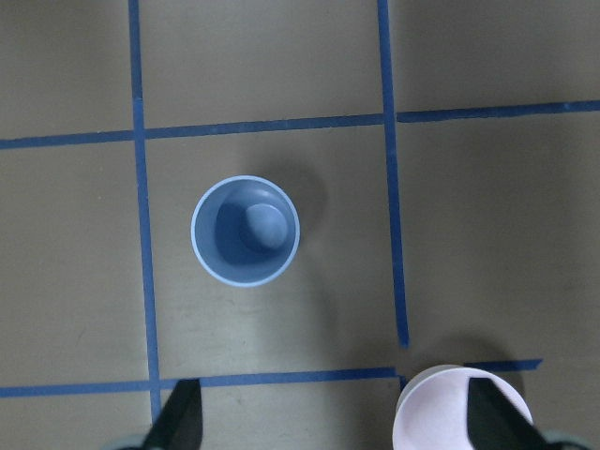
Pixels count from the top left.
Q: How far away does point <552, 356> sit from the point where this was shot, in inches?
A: Around 15.8 in.
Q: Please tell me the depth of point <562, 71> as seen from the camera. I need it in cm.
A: Its depth is about 39.5 cm.
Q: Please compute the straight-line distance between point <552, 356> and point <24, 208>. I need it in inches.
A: 20.3 in
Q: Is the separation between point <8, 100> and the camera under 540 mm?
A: yes
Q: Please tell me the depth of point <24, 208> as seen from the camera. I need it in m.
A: 0.412 m, roughly.
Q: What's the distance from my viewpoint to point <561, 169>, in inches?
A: Roughly 15.6 in from the viewpoint.
